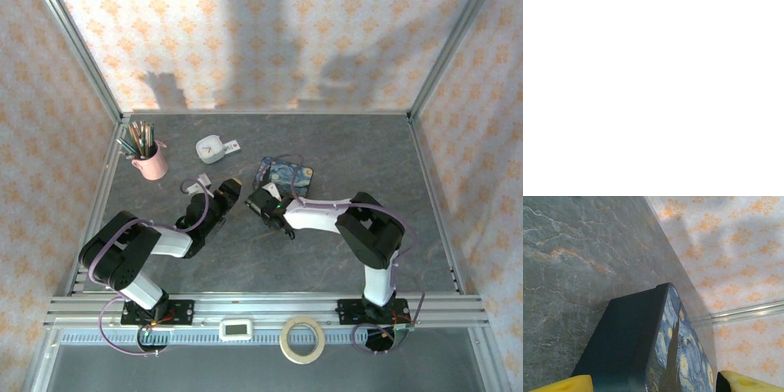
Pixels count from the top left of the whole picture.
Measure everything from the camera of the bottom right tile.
Query: In this wrist-cam shot, is the tin at x=640, y=358 right of the fingers?
Result: no
Query: How deep is the tin at x=640, y=358 relative to the fingertips, in the gripper's pointing direction?
Result: about 6.1 cm
